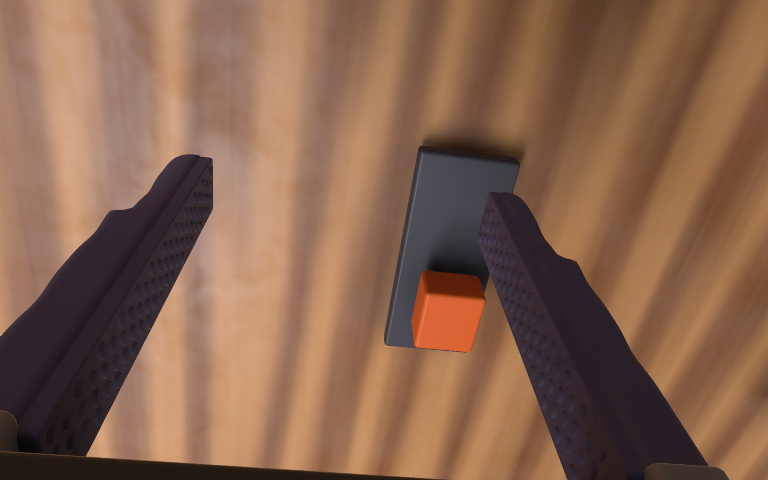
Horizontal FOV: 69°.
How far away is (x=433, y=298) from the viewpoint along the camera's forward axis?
26.5 cm

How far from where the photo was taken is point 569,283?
0.12 m

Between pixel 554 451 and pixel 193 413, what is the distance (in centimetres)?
24.9

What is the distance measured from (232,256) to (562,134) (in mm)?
185

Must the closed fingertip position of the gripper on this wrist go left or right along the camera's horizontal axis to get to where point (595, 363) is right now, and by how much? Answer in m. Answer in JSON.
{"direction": "right", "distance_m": 0.048}

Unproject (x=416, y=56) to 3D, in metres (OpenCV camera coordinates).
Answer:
(0.015, -0.084, 0.256)

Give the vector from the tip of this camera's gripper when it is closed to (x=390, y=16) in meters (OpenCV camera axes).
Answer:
(0.013, -0.087, 0.080)

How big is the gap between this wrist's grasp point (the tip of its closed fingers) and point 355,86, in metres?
0.11

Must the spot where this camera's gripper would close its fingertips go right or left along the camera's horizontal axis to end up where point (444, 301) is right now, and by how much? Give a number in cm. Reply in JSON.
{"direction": "right", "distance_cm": 3.9}

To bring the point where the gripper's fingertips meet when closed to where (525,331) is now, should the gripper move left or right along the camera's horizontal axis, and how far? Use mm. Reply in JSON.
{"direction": "right", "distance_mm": 42}

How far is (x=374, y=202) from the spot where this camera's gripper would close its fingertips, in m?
0.12

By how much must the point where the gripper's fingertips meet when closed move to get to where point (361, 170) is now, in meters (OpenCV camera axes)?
(-0.002, -0.023, 0.115)

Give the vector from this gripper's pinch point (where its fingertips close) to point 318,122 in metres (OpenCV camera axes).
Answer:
(-0.022, -0.045, 0.102)

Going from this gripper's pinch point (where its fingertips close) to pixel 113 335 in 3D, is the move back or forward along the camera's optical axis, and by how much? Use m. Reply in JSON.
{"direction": "back", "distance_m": 0.072}

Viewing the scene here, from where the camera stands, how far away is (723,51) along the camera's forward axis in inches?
10.22

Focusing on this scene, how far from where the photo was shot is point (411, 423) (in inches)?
14.70

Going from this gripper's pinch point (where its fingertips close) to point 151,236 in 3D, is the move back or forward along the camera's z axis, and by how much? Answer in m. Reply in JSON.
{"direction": "back", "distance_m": 0.050}

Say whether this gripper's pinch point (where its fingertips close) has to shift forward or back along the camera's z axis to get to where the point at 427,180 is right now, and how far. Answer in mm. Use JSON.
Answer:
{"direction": "forward", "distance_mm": 103}

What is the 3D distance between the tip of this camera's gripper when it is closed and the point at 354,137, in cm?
11.3

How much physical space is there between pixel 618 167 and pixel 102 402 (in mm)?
264
